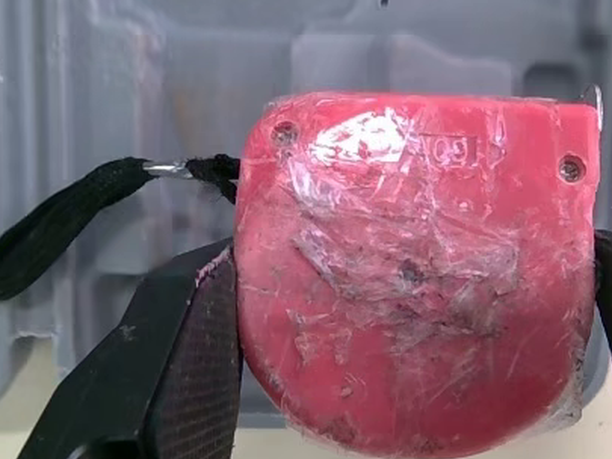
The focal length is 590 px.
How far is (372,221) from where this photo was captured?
89 millimetres

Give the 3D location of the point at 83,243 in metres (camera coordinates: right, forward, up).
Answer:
(-0.046, 0.128, -0.003)

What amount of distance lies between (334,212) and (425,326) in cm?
2.2

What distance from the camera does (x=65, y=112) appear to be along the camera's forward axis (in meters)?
0.125

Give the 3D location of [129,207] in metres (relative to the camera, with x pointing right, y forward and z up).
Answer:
(-0.037, 0.129, 0.005)

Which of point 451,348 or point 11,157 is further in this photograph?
point 11,157

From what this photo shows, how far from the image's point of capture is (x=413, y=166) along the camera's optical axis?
0.291ft

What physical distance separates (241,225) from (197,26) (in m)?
0.057

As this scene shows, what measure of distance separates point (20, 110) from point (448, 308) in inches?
3.60

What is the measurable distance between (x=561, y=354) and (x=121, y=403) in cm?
6.1

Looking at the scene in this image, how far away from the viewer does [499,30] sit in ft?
0.413

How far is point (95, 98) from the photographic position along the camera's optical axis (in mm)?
126

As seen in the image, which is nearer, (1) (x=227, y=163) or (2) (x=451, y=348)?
(2) (x=451, y=348)

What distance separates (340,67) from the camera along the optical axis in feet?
0.415

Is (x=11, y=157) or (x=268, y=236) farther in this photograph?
(x=11, y=157)

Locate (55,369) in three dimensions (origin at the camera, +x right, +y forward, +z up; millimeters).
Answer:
(-54, 136, -30)

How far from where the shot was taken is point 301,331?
91mm

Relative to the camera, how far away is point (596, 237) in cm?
9.6

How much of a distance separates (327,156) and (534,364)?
1.74 inches

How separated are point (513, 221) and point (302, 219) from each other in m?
0.032

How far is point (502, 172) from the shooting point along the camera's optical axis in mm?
88

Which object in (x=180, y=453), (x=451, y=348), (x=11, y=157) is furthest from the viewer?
(x=11, y=157)

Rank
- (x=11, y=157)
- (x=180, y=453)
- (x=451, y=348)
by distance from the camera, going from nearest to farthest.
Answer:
(x=180, y=453)
(x=451, y=348)
(x=11, y=157)
